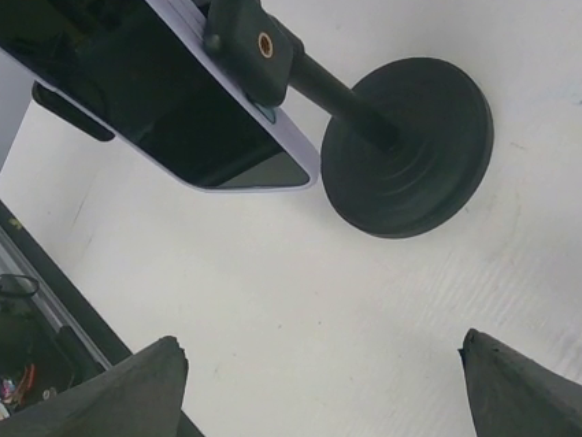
What about the phone stand seen at column 411, row 132, within 300 millimetres of the jaw tips?
1: Yes
2: No
1: Yes
